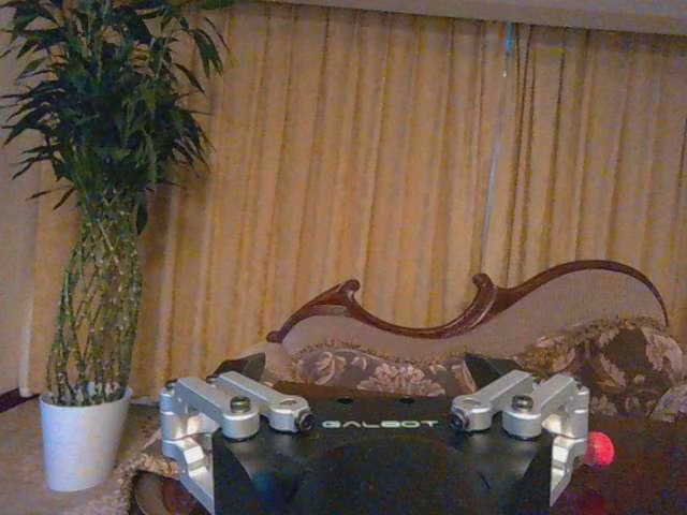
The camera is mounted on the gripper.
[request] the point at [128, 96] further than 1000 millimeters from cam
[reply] yes
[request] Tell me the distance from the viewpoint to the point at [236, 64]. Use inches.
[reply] 90.8 inches
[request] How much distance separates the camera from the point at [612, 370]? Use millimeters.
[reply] 1492 millimeters
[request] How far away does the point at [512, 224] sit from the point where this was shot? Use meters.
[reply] 2.291 meters
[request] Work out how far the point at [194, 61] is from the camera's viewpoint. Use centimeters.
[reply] 229.5 centimeters
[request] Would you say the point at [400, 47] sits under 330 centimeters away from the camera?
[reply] yes
